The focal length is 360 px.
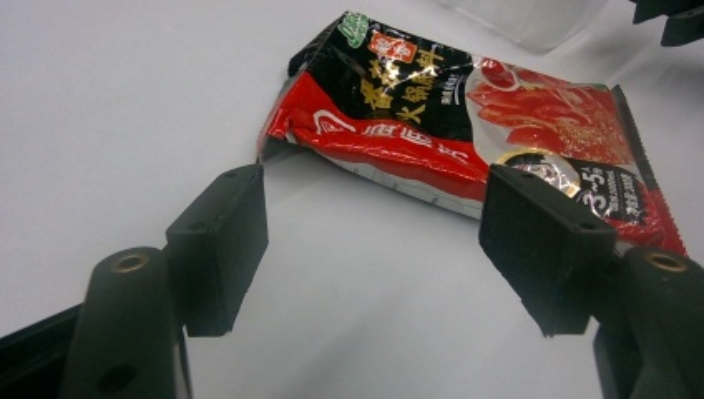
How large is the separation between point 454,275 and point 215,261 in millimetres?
127

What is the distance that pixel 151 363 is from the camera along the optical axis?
49 millimetres

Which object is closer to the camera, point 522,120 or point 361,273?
point 361,273

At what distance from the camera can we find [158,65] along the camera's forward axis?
0.774 ft

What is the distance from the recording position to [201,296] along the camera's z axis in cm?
7.5

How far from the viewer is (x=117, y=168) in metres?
0.179

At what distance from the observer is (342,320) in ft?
0.489

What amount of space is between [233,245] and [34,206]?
0.456 feet

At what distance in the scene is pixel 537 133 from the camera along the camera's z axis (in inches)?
7.65

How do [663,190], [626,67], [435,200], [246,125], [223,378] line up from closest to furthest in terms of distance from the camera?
[223,378] < [435,200] < [246,125] < [663,190] < [626,67]

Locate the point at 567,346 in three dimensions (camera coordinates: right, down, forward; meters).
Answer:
(0.094, 0.064, 0.157)

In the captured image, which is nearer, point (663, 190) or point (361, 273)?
point (361, 273)

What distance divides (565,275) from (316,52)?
0.188 m

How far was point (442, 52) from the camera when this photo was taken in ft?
0.844

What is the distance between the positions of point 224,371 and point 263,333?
0.019 meters

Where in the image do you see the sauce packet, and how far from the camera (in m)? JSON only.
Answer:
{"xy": [464, 132], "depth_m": 0.199}

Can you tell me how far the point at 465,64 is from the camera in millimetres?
251

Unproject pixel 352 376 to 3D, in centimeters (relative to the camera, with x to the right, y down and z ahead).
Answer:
(0.0, 6.7, 13.6)
